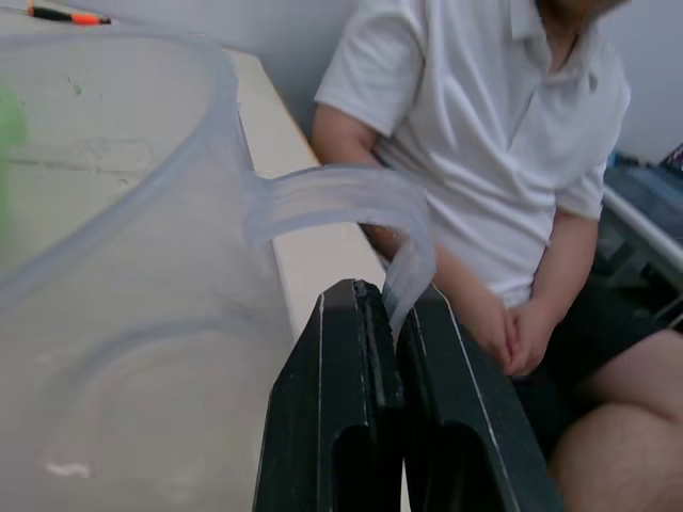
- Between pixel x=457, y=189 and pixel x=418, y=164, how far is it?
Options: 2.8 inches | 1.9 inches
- 2.8 inches
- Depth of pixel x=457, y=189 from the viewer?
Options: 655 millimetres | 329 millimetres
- 655 millimetres
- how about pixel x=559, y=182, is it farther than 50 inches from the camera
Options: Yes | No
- No
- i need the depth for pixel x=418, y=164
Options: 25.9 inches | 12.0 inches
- 25.9 inches
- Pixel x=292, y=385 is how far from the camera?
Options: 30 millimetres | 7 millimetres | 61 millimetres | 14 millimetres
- 61 millimetres
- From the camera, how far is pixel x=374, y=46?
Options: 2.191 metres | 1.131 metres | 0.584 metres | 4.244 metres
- 0.584 metres
